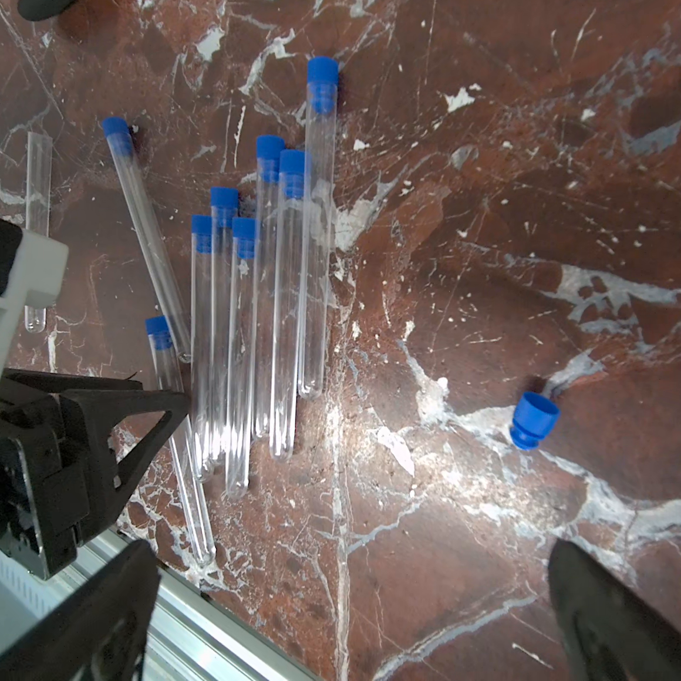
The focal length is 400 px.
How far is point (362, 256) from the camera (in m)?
0.20
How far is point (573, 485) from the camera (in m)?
0.17
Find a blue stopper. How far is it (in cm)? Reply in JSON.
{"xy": [536, 413], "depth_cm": 16.1}
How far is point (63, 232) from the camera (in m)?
0.32
